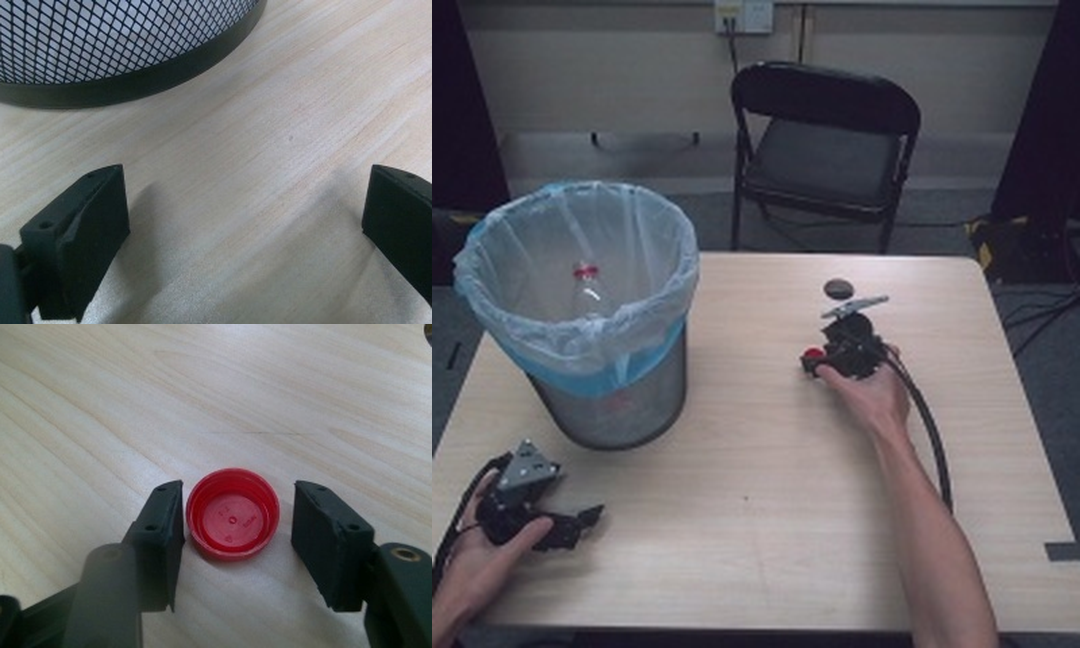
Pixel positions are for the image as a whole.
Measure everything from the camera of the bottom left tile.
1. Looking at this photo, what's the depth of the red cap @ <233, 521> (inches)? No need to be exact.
~4 in
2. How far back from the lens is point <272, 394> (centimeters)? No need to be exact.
~14 cm
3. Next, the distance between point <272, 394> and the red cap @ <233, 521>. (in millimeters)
~73 mm
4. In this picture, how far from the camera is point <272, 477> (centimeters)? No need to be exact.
~12 cm
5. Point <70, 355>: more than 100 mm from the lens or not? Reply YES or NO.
YES
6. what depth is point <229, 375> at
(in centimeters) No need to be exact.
~15 cm
